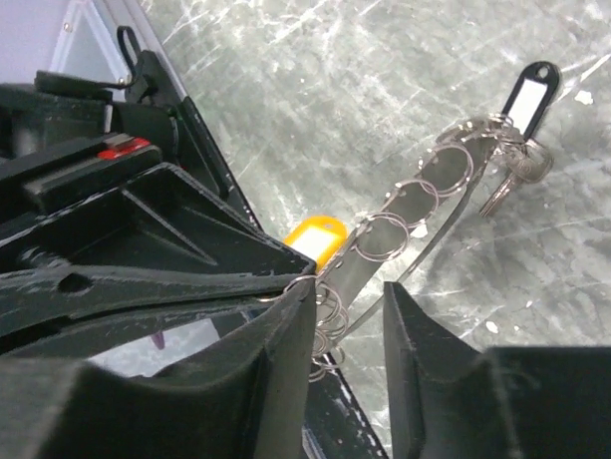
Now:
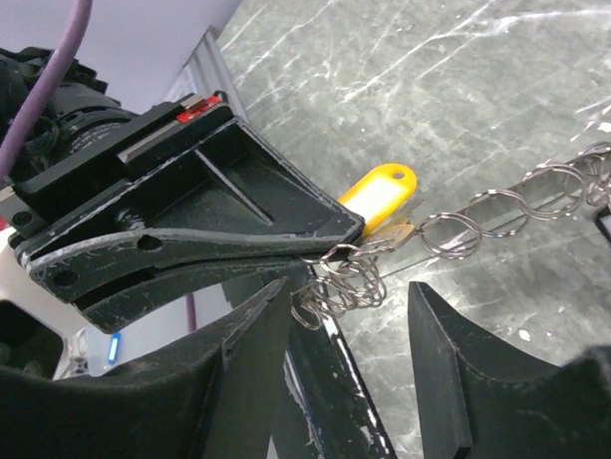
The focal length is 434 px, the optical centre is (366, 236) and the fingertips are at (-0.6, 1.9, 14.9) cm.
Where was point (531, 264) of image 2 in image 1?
[498, 254]
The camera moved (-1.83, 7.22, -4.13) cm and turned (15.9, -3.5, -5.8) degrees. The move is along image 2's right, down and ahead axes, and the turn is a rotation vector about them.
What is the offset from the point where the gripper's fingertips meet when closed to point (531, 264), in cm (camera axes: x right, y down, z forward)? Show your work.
In image 1: (498, 254)
Lens distortion: small
With the camera's turn undone = (498, 254) rotated by (-15.9, 3.5, 5.8) degrees = (527, 397)
Shift in y = 397 - 264 = 133 px
Pixels from centre = 397 - 236 = 161 px
Depth = (focal length * move down - pixels from centre * move ahead) / shift = (434 * 7.22 - 161 * (-4.13)) / 133 = (3133.48 - (-664.93)) / 133 = 3798.41 / 133 = 28.6 cm
Right of the camera = (x - centre x) * depth / focal length = (531 - 366) * 28.6 / 434 = 10.9 cm
Down from the camera = (y - centre y) * depth / focal length = (264 - 236) * 28.6 / 434 = 1.8 cm
Offset = (right, down, depth) - fingertips = (10.9, 1.8, 28.6) - (-0.6, 1.9, 14.9) = (11.5, -0.1, 13.7) cm
Between the fingers? no
